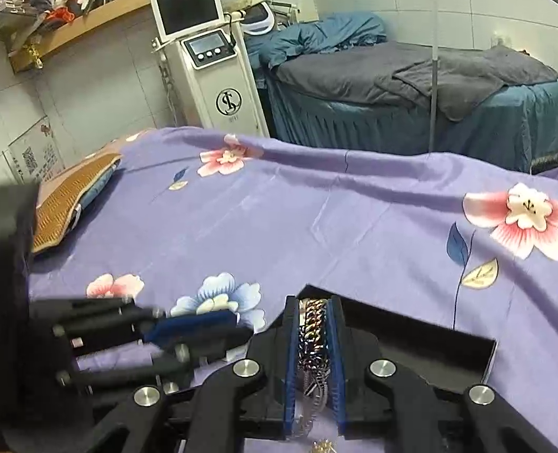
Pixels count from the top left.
point (128, 210) depth (from camera) - 68.0 cm
point (271, 215) z-depth - 52.6 cm
viewer distance to point (139, 25) - 154.7 cm
point (218, 230) vs point (527, 117) farther - point (527, 117)
point (462, 314) observed depth - 27.1 cm
measured depth of point (219, 261) - 47.3 cm
Euclidean point (139, 25)–point (219, 261) - 182.4 cm
d(point (271, 215), point (218, 230)) - 9.2 cm
